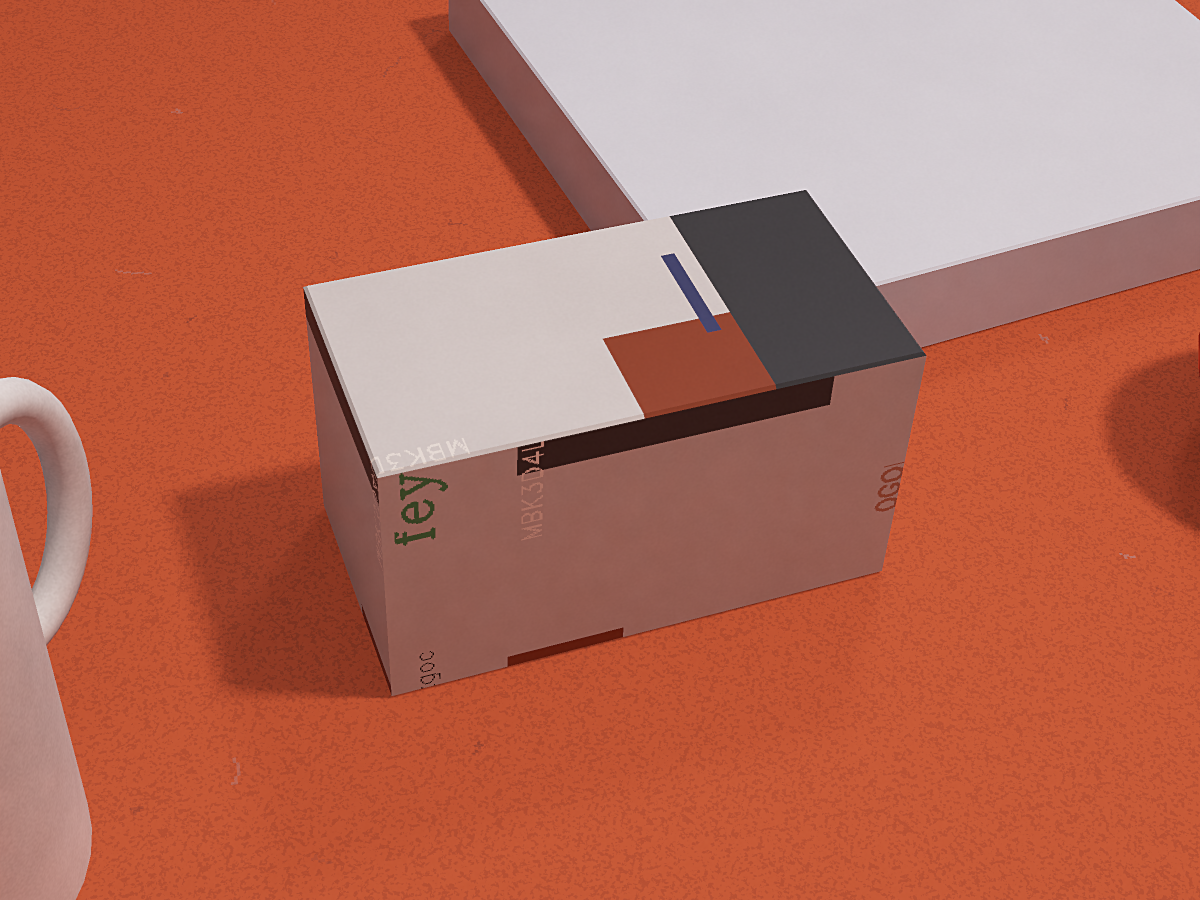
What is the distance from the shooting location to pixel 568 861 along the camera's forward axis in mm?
425

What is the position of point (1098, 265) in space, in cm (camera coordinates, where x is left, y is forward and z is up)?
(-15.0, 56.6, 5.6)

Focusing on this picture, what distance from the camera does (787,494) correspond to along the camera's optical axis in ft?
1.498

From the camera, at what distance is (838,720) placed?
0.457 m

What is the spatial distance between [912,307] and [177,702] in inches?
9.27

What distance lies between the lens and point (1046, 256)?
55.3cm

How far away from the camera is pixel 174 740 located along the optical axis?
0.445 metres

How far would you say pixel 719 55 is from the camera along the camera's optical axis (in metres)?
0.612

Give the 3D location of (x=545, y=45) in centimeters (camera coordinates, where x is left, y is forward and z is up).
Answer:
(1.8, 61.3, 13.2)

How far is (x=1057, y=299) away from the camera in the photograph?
0.569m

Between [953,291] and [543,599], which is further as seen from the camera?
[953,291]

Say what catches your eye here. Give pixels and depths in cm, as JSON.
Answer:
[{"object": "box", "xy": [606, 432], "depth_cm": 41.9}]

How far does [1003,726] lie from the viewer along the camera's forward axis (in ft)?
1.500

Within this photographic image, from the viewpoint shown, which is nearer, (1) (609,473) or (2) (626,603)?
(1) (609,473)

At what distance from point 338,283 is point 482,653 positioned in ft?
0.315

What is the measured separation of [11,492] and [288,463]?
0.241 feet

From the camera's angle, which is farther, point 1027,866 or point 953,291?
point 953,291

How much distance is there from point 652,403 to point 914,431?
13.3 centimetres
